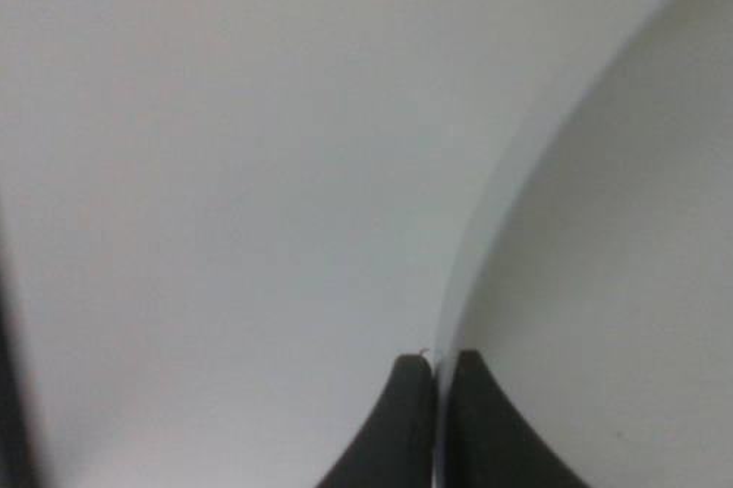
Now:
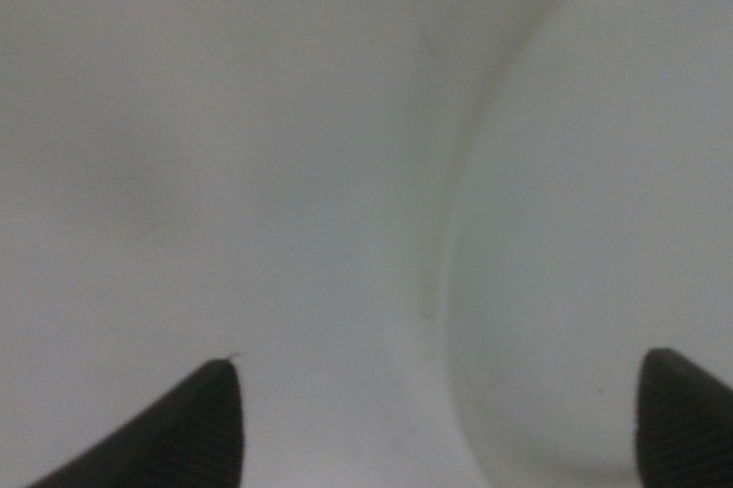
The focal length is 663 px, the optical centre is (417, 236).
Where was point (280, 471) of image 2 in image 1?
out of view
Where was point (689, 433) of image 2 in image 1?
on the gripper
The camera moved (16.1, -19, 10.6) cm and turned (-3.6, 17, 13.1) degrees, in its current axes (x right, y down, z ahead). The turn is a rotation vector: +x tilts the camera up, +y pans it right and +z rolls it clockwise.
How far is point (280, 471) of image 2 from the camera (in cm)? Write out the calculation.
Match in image 1: out of view, so can't triangulate
Depth by eye ≈ 16.9 cm
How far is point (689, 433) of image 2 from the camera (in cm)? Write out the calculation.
Match in image 1: it moves with the camera, so can't triangulate
Depth by eye ≈ 9.8 cm
